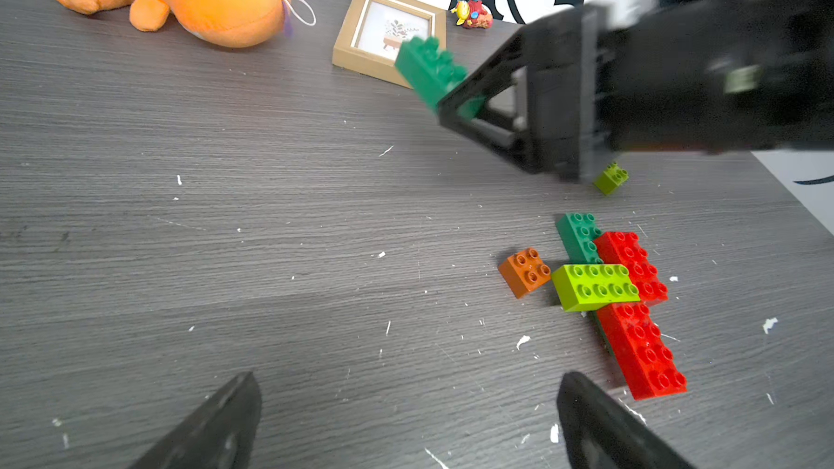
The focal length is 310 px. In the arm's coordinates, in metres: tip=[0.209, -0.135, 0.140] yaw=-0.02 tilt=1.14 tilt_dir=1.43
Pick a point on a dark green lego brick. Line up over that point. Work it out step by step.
Dark green lego brick: at (576, 227)
Going straight down, the gripper lands at: (352, 431)
Error right in the image ≈ 0.211 m
Error up in the image ≈ 0.167 m
Image right, in the arm's axes = (cos(yaw), sin(yaw)) = (cos(-0.02), sin(-0.02)) = (1.000, -0.020)
Image up, in the arm's axes = (-sin(yaw), cos(yaw)) = (0.020, 1.000)
Move = error right × image right + error up × image up = 0.211 × (1.000, -0.020) + 0.167 × (0.020, 1.000) = (0.214, 0.163) m
New position = tip + move = (0.209, -0.135) + (0.214, 0.163) = (0.423, 0.028) m
Distance to move = √(0.214² + 0.163²) = 0.269 m
Lined up to begin with (within 0.02 m)? 0.269 ≥ 0.02, so no
